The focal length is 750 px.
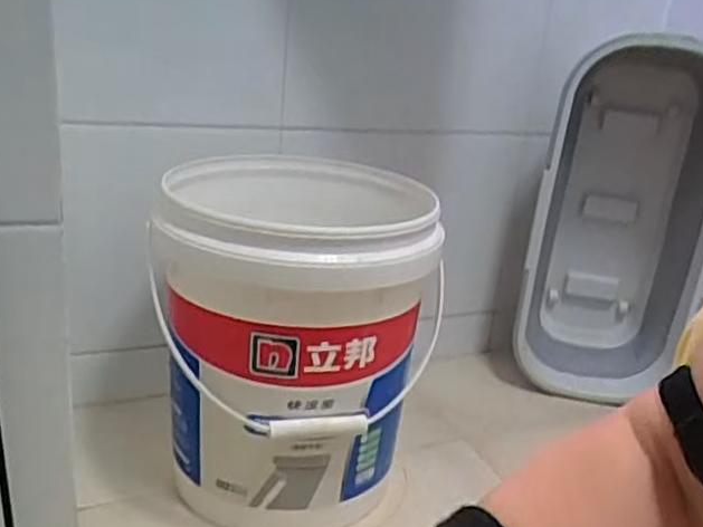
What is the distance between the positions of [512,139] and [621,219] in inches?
9.67

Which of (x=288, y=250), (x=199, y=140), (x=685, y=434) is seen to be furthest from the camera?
(x=199, y=140)

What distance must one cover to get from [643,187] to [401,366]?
0.650 meters

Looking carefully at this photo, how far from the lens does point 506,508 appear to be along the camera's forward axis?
31.7cm

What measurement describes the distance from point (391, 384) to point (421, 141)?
0.404m

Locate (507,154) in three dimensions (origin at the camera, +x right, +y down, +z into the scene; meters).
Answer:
(0.246, -0.171, 1.179)

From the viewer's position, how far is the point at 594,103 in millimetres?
1189

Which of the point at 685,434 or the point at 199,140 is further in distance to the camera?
the point at 199,140

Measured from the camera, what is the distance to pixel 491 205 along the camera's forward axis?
1.202 metres

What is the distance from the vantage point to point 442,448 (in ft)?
3.240

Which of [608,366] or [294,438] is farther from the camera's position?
[608,366]

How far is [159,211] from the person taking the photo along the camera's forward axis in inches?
28.47

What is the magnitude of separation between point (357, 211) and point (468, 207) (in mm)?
278

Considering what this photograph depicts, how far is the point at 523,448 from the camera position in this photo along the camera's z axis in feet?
3.254

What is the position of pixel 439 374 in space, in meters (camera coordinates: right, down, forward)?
(0.148, 0.187, 1.256)

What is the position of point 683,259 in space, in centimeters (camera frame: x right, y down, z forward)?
(51.1, -0.6, 114.3)

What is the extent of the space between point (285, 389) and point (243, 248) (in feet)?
0.505

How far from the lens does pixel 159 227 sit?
729 mm

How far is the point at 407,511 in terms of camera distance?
0.866 meters

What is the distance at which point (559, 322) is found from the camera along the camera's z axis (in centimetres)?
130.9

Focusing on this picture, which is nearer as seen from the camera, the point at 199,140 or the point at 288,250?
the point at 288,250

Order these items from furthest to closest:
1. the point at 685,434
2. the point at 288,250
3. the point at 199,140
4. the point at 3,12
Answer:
the point at 199,140, the point at 3,12, the point at 288,250, the point at 685,434

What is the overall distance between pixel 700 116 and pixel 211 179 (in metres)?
0.741
